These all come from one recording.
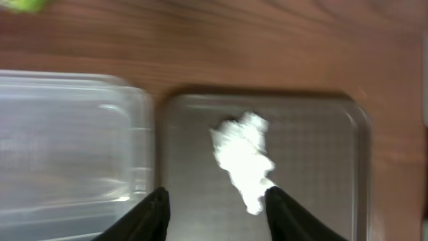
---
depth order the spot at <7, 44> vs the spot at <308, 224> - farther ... the spot at <7, 44>
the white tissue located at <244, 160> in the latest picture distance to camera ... 27.4 cm
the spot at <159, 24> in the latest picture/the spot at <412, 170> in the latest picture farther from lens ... the spot at <412, 170> in the latest picture
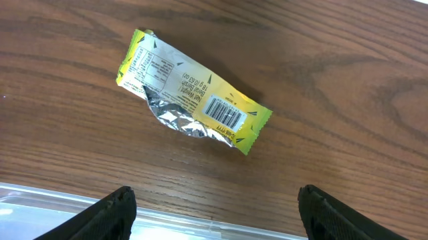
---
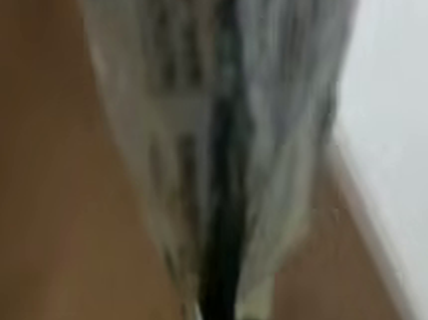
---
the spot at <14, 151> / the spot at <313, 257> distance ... 24.7 cm
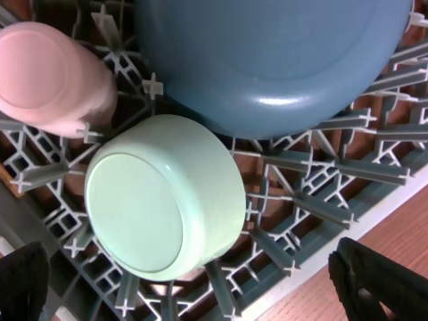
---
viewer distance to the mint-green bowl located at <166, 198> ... 16.7 cm
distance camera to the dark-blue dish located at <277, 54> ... 18.9 cm
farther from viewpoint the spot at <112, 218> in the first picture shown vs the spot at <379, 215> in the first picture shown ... the spot at <379, 215> in the first picture shown
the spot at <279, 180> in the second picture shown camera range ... 20.0 cm
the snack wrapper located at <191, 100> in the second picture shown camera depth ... 16.8 cm
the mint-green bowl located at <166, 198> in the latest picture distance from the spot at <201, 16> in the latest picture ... 11.6 cm
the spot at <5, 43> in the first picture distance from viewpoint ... 21.8 cm
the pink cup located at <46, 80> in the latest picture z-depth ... 15.4 cm
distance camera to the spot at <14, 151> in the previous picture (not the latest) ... 34.3 cm
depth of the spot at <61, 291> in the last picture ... 22.0 cm
